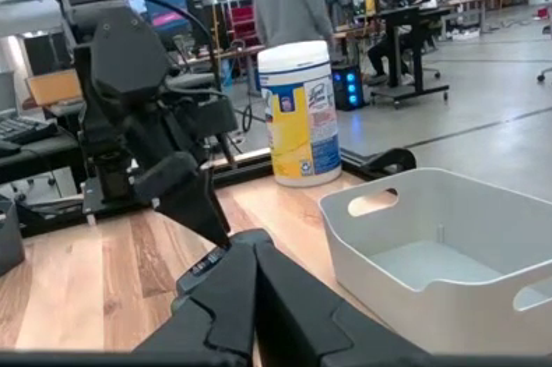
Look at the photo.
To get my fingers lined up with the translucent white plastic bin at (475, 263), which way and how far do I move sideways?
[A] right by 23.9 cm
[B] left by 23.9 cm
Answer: [A]
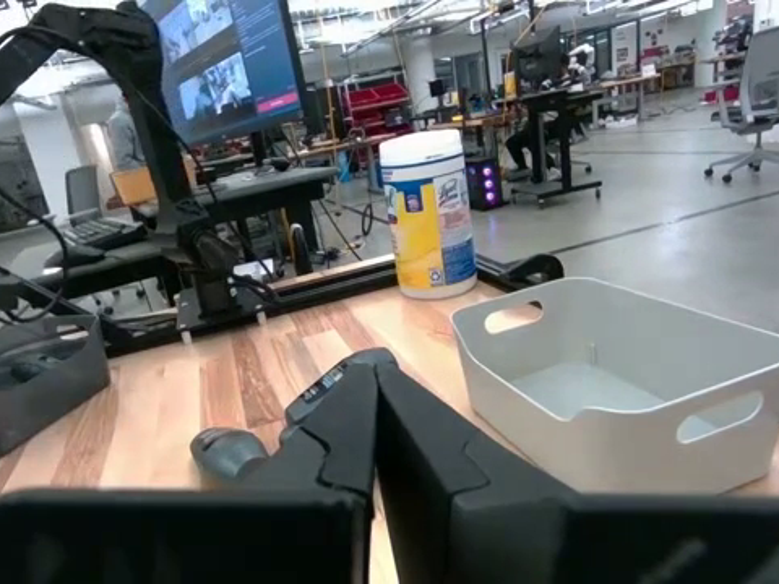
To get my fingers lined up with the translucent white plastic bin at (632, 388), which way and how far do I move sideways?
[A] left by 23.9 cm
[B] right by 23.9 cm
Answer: [B]
